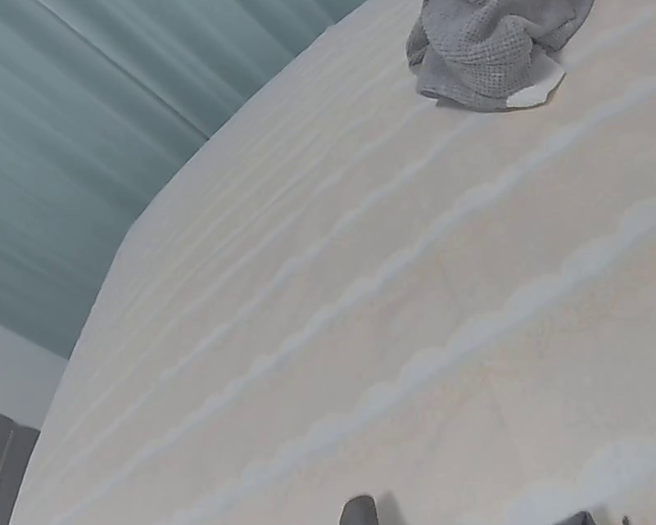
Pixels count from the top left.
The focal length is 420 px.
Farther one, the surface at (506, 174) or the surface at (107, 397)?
the surface at (107, 397)

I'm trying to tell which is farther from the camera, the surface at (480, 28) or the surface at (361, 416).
the surface at (480, 28)

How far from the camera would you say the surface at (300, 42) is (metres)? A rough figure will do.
~1.36 meters

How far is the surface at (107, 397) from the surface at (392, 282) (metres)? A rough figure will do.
~0.46 meters

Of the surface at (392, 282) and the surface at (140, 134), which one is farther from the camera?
the surface at (140, 134)

